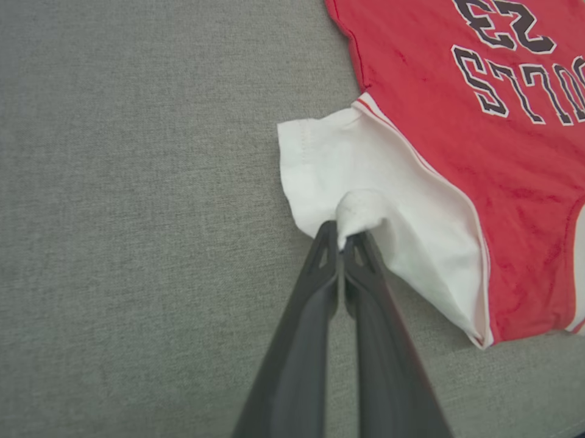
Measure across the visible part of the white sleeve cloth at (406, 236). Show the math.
True size ≈ 14.9 cm
Endpoints: (293, 120), (489, 321)
Apparent size = √((489 - 293)² + (321 - 120)²) = 281 px
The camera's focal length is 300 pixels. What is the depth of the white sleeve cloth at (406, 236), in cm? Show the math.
Distance = focal length · true size / apparent size = 300 · 14.9 / 281 = 15.9 cm
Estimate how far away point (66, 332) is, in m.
0.117
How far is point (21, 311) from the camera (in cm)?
11.5
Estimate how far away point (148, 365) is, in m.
0.120
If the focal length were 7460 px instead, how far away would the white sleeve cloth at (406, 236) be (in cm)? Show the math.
Distance = focal length · true size / apparent size = 7460 · 14.9 / 281 = 395.6 cm
